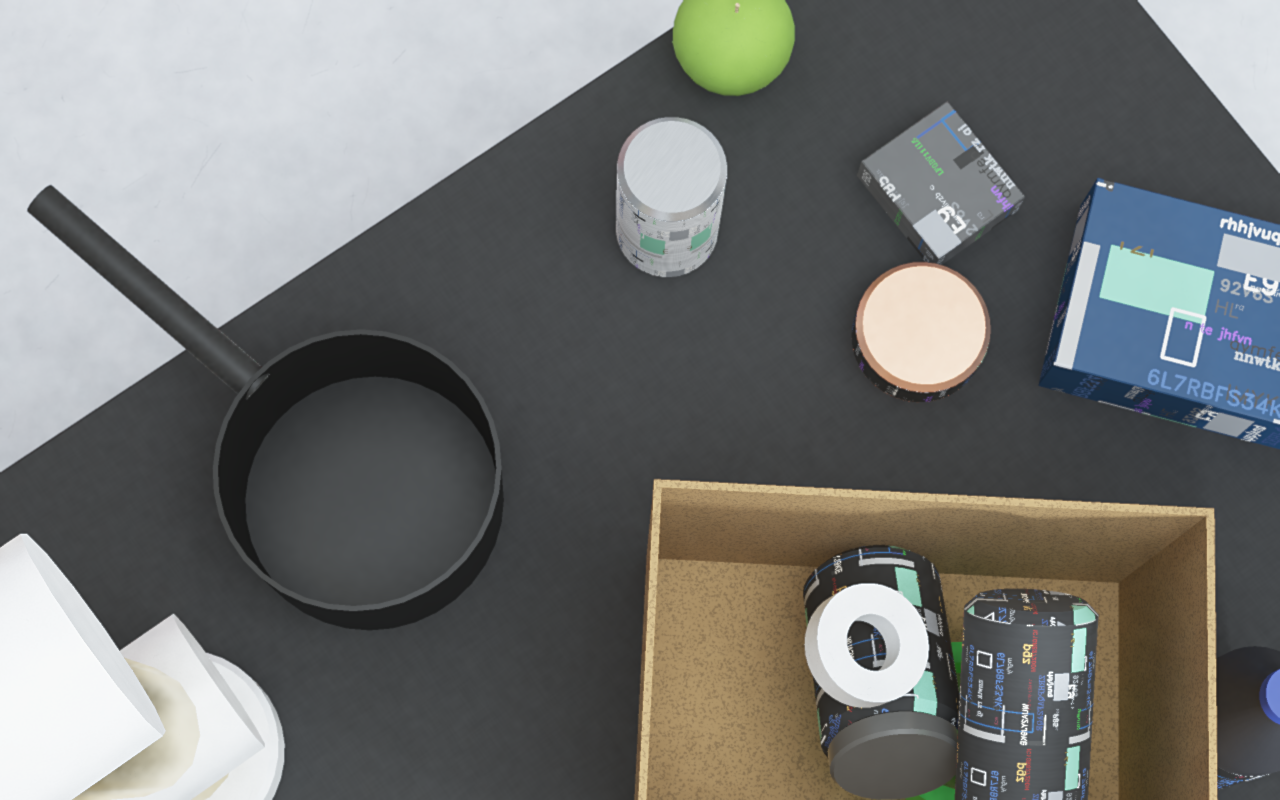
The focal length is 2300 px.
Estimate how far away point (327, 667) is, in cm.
142.3
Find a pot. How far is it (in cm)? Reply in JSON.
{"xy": [332, 453], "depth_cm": 145.2}
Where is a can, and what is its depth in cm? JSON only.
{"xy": [669, 196], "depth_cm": 137.2}
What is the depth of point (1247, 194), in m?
1.507
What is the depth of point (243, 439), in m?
1.409
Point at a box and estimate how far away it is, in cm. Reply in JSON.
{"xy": [940, 185], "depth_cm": 147.5}
